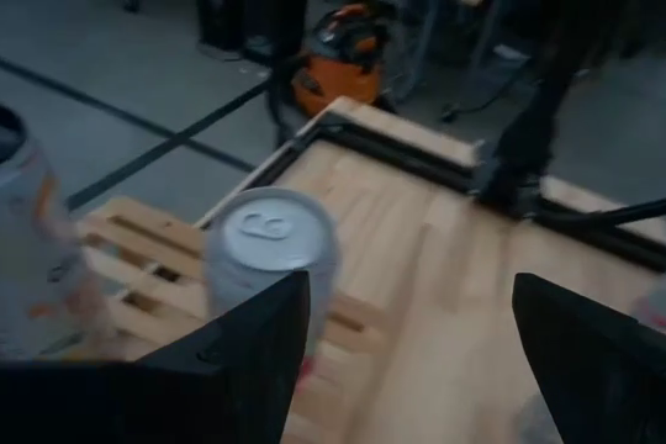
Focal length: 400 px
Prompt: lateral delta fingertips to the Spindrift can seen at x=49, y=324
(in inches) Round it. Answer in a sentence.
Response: The arm's lateral step to align the jaws with the Spindrift can seen at x=49, y=324 is 6 inches left.

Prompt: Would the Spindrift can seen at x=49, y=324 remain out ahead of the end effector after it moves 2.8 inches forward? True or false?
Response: false

